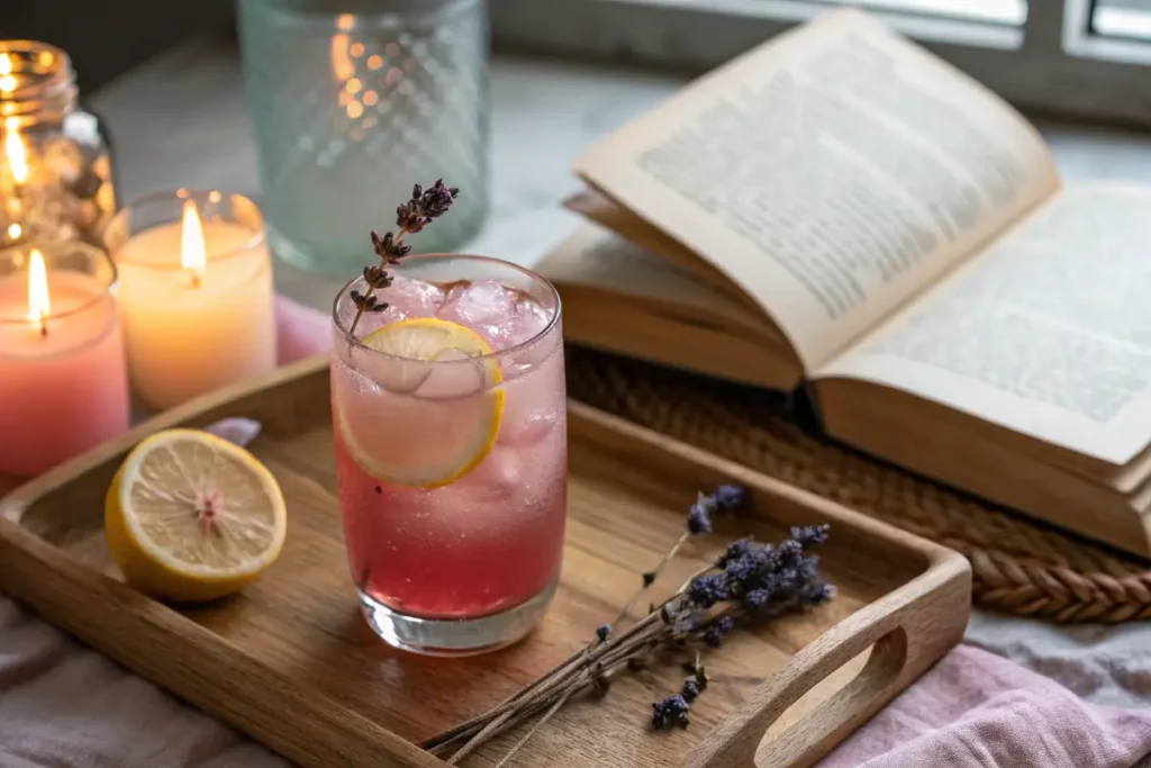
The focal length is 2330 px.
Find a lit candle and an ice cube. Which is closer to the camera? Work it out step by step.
Lit candle: at (193, 294), depth ≈ 89.4 cm
Ice cube: at (479, 305), depth ≈ 73.9 cm
Comparison: 73.9 < 89.4
Answer: ice cube
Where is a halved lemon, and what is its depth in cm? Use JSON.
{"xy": [193, 517], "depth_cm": 77.7}
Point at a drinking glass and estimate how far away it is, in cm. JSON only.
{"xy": [452, 452], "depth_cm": 70.9}
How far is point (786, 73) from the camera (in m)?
0.98
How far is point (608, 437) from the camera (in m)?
0.85
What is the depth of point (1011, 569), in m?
0.80
